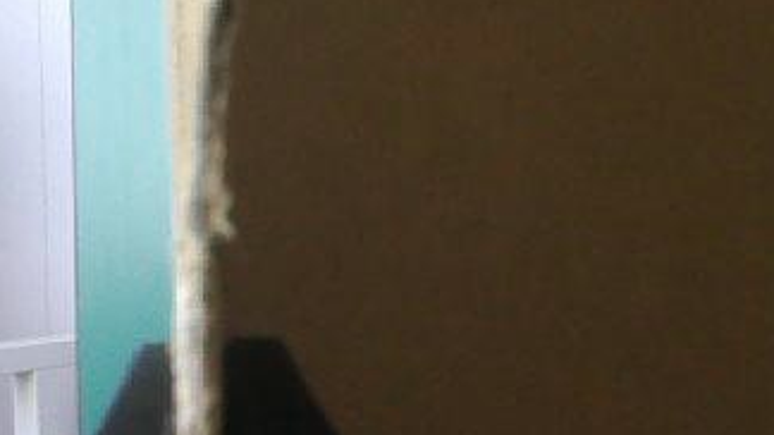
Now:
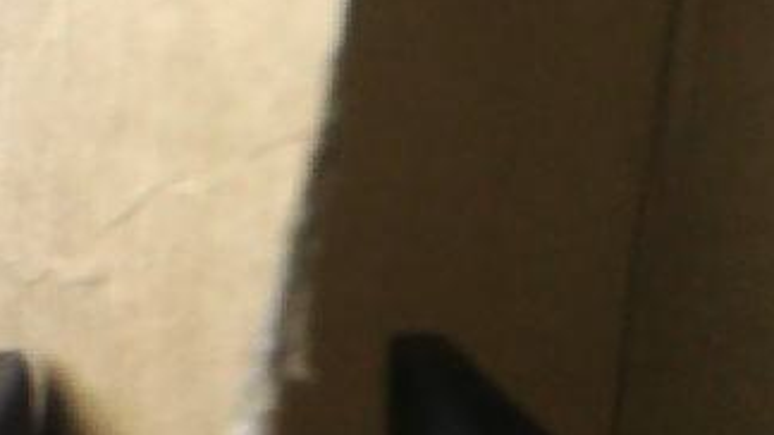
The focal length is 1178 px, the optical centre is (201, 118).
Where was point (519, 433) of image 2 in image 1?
on the gripper
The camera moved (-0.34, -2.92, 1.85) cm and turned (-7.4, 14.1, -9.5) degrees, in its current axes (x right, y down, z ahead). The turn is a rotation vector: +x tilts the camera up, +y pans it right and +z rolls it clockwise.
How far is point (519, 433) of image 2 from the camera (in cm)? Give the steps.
In image 1: it moves with the camera, so can't triangulate
Depth by eye ≈ 9.5 cm
